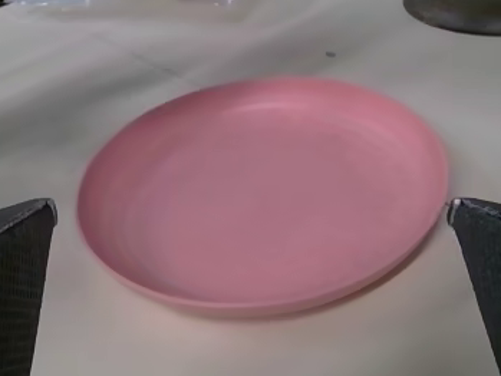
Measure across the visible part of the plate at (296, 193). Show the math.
Actual size ≈ 18.9 cm
Edges: (77, 215), (447, 178)
Size in pixels = √((447 - 77)² + (215 - 178)²) = 372 px
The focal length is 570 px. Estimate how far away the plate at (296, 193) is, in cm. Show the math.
Depth = focal length · actual size / size in pixels = 570 · 18.9 / 372 = 29.0 cm
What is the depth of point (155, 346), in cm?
25.1
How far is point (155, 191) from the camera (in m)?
0.336
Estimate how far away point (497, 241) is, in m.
0.088
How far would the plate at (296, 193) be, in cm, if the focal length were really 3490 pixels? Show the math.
Depth = focal length · actual size / size in pixels = 3490 · 18.9 / 372 = 177.3 cm
